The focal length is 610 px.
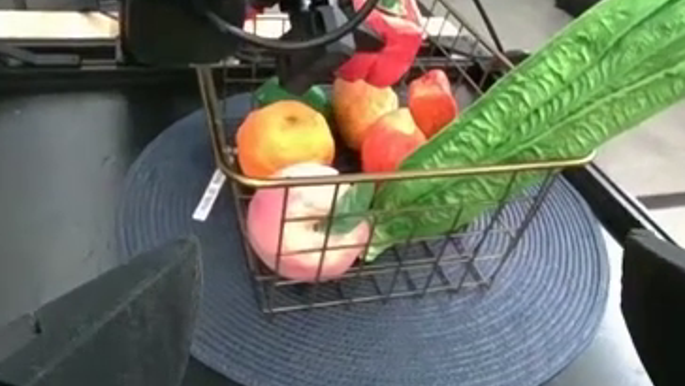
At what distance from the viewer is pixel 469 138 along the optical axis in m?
0.35

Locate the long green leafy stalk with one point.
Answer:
(614,76)

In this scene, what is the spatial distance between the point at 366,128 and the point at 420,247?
0.366 feet

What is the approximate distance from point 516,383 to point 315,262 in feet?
0.45

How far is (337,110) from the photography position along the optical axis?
519mm

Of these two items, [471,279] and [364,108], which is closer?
[471,279]

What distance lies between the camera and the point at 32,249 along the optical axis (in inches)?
15.69

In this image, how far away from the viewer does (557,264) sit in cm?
44.5

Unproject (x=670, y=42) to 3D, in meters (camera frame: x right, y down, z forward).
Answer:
(0.157, -0.072, 0.281)

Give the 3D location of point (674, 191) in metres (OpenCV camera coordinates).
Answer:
(1.174, -0.007, 2.107)

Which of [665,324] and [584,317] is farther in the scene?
[584,317]

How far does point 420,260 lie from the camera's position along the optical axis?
1.399ft

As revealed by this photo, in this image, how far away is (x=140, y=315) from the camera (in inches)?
3.30

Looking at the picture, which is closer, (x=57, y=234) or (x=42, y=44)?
(x=57, y=234)

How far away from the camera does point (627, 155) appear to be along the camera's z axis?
7.404ft

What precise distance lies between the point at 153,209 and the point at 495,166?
24.9 cm

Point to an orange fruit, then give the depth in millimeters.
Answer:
(288, 134), 434 millimeters

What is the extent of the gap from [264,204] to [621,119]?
203 mm

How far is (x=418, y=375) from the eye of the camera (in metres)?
0.36
